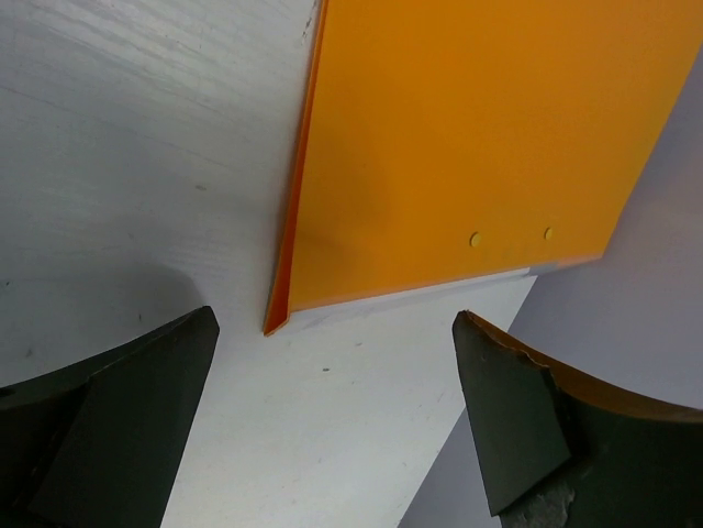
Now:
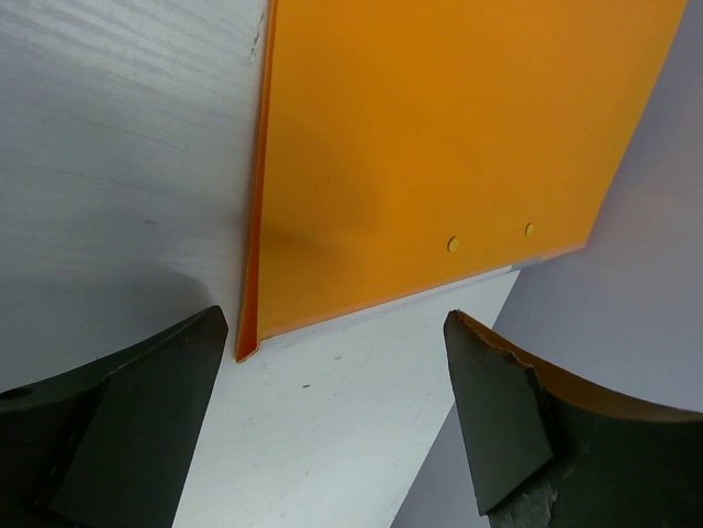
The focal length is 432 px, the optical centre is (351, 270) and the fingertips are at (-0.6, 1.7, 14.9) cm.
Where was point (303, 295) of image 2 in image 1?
[332, 274]
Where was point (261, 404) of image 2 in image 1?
[283, 382]
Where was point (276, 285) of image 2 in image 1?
[306, 262]
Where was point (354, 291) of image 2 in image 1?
[378, 276]
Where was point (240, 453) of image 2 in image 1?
[257, 431]
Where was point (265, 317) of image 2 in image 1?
[297, 289]
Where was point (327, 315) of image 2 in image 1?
[354, 295]
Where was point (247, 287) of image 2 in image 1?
[281, 262]
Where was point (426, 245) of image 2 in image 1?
[449, 238]
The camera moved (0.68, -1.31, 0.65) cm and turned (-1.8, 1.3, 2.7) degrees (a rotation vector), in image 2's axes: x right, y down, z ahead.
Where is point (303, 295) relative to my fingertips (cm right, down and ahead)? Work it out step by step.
Match in image 1: (332, 274)
Lens distortion: small
With the camera's turn undone = (332, 274) rotated by (1.8, -1.3, -2.7) degrees = (322, 262)
Shift in y = 262 - 295 = -33 px
Pixels from centre = 262 - 270 = -8 px
Depth = (focal length * move down - pixels from centre * move ahead) / shift = (432 * (-1.31) - (-8) * 0.65) / (-33) = (-565.92 - (-5.2)) / (-33) = -560.72 / (-33) = 17.0 cm
Right of the camera = (x - centre x) * depth / focal length = (303 - 351) * 17.0 / 432 = -1.9 cm
Down from the camera = (y - centre y) * depth / focal length = (295 - 270) * 17.0 / 432 = 1.0 cm
Offset = (right, down, depth) - fingertips = (-1.9, 1.0, 17.0) - (-0.6, 1.7, 14.9) = (-1.3, -0.7, 2.1) cm
Would closing now pinch that exact spot? no
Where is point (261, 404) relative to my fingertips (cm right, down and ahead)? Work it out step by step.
Match in image 1: (283, 382)
Lens distortion: small
With the camera's turn undone = (283, 382) rotated by (1.8, -1.3, -2.7) degrees = (279, 371)
Shift in y = 371 - 404 = -33 px
Pixels from centre = 371 - 270 = 101 px
Depth = (focal length * move down - pixels from centre * move ahead) / shift = (432 * (-1.31) - 101 * 0.65) / (-33) = (-565.92 - 65.65) / (-33) = -631.57 / (-33) = 19.1 cm
Right of the camera = (x - centre x) * depth / focal length = (261 - 351) * 19.1 / 432 = -4.0 cm
Down from the camera = (y - centre y) * depth / focal length = (404 - 270) * 19.1 / 432 = 5.9 cm
Offset = (right, down, depth) - fingertips = (-4.0, 5.9, 19.1) - (-0.6, 1.7, 14.9) = (-3.4, 4.2, 4.2) cm
Would closing now pinch that exact spot? no
